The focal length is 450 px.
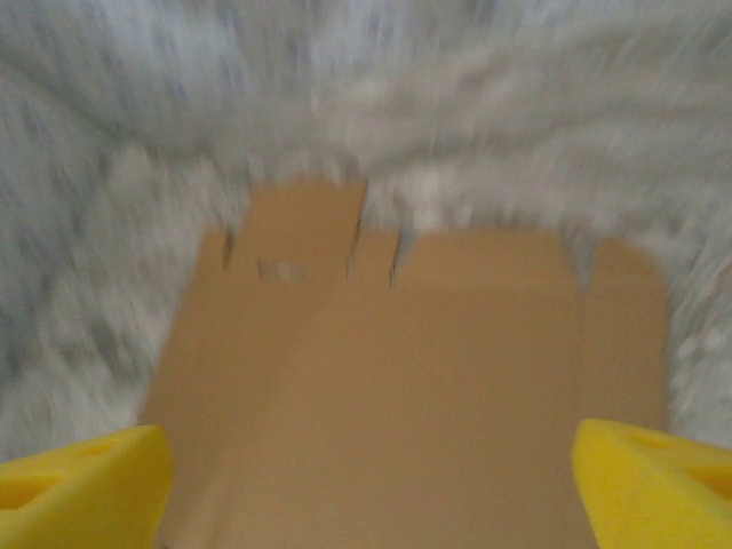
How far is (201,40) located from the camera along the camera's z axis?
0.575 m

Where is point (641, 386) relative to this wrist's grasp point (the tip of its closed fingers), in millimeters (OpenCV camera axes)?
(177, 37, 195)

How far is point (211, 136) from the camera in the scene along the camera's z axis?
2.084 feet

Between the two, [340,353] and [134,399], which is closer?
[340,353]

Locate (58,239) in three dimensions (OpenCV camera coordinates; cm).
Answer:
(-50.4, -5.8, 72.3)

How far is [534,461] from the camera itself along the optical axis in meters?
0.299

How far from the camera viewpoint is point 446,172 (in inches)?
16.78

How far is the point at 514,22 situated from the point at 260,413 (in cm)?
47.3

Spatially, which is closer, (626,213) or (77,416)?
(626,213)

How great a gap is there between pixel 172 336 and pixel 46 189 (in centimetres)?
40.9

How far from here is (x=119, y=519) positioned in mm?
77

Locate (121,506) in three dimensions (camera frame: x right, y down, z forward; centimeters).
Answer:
(-4.3, 4.1, 7.8)

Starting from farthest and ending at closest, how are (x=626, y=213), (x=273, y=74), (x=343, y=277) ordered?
(x=273, y=74), (x=343, y=277), (x=626, y=213)

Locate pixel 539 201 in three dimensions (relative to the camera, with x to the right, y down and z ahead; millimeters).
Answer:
(143, -61, 372)

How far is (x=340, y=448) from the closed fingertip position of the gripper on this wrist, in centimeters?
29.2

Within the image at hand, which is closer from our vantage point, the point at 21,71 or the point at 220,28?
the point at 220,28

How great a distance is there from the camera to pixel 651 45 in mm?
382

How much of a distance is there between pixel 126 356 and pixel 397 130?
40.9 cm

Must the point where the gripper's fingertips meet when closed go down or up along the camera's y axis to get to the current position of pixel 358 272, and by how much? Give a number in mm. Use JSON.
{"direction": "up", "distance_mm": 38}

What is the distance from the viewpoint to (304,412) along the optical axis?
392 mm

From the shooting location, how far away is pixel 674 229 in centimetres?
31.6

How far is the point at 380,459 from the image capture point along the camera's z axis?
34.6 cm

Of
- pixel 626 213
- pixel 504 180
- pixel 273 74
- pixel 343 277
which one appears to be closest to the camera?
pixel 626 213

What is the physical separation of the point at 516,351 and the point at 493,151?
0.189 metres

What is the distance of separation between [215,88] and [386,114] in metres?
0.309

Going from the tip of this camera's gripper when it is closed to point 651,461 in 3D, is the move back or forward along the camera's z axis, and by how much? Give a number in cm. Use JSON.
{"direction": "back", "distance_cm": 2.3}

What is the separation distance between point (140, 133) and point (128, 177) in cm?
9.5
